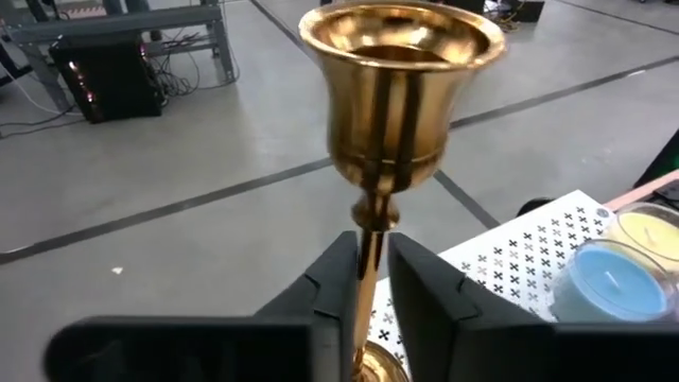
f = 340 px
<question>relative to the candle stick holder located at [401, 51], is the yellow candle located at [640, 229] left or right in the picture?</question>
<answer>Right</answer>
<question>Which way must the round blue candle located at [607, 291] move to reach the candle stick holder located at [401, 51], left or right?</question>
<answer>Left</answer>
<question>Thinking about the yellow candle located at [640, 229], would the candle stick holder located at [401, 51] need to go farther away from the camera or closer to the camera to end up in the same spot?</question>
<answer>Farther</answer>
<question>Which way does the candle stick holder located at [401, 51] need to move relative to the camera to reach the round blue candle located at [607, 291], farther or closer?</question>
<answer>Farther</answer>
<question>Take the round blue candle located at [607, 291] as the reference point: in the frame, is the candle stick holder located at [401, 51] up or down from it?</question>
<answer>Up</answer>
